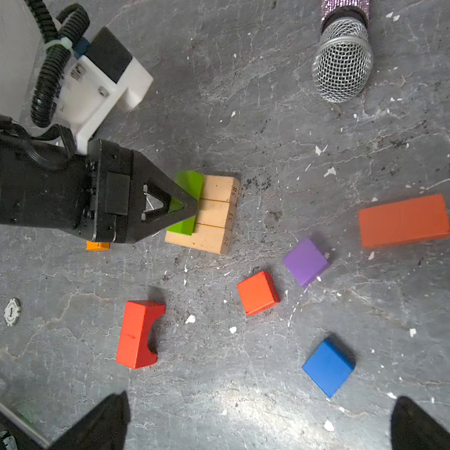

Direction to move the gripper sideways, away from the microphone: left.
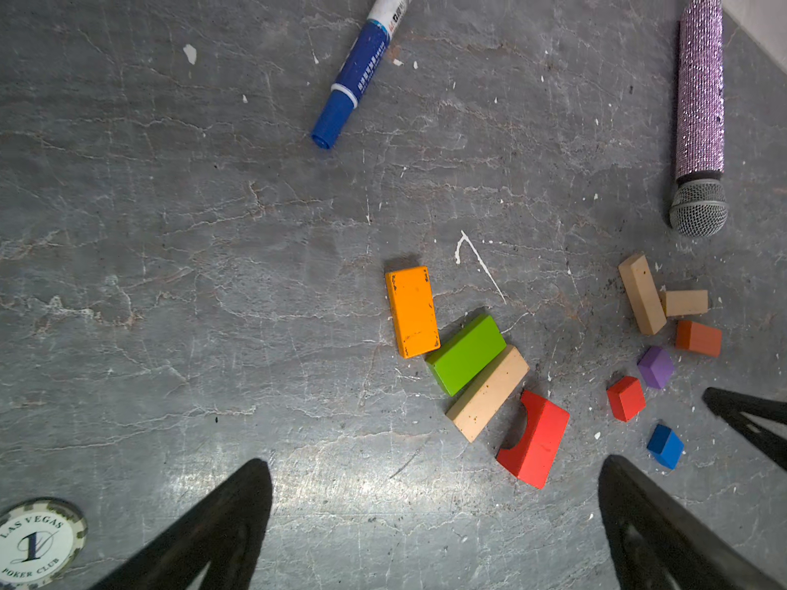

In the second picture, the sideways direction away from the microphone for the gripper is left.
